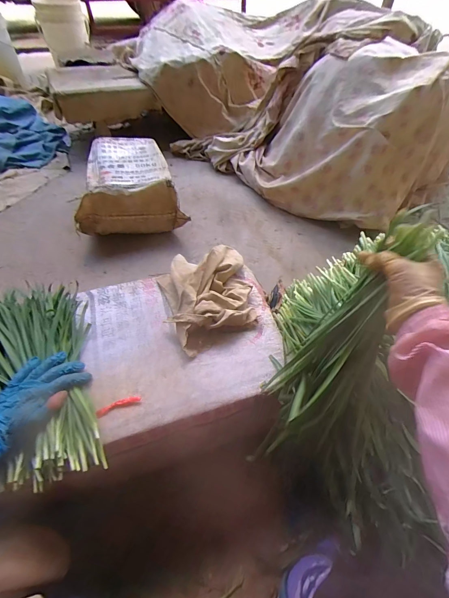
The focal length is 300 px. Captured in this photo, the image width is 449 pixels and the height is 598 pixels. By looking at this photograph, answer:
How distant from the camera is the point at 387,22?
1499mm

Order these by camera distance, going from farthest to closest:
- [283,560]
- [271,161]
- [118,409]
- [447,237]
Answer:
1. [271,161]
2. [447,237]
3. [283,560]
4. [118,409]

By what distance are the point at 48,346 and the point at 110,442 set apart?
0.210 m

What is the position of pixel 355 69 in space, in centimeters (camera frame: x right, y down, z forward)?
(45.6, -79.5, 105.5)

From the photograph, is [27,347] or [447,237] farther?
[447,237]

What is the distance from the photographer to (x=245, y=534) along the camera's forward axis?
1.918 ft

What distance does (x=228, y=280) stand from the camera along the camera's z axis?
2.179ft

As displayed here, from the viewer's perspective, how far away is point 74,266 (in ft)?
3.894

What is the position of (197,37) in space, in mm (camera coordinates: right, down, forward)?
(-135, -1297, 1538)

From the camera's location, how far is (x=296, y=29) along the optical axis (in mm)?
1773

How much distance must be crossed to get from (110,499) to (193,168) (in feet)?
4.658

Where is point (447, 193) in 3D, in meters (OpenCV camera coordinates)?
(1.059, -0.497, 1.407)

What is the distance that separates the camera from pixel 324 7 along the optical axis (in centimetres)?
175.1

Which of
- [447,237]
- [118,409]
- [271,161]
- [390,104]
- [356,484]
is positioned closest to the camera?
[356,484]

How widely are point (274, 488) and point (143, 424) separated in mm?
352

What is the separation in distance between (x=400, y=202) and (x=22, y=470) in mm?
1362

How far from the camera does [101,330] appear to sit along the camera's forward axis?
58.9cm

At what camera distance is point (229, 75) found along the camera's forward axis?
1.539m

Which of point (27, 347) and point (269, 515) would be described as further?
point (269, 515)

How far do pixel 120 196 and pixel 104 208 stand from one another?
0.067 meters

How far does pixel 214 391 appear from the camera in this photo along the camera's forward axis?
1.694 feet

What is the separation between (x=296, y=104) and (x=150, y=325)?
3.934ft

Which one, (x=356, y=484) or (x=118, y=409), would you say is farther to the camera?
(x=118, y=409)
